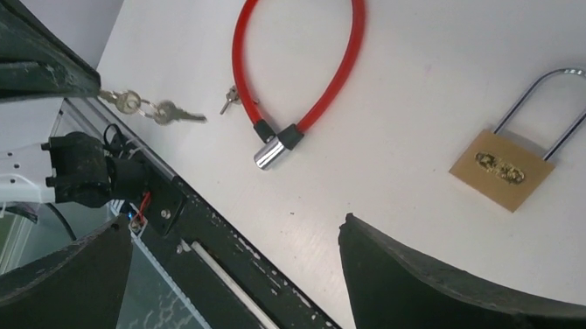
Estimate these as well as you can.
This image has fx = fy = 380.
**Question:** I need to know whether the padlock at pixel 498,167 is less than 200 millimeters from the hand's fingertips.
**Answer:** No

**Question:** Lateral shift needed to align the end effector with the silver shackle at pixel 570,71? Measure in mm.
**Answer:** right: 256

**Question:** How far must the end effector move forward until its tips are level with the silver shackle at pixel 570,71? Measure in mm. Digits only.
**Answer:** 163

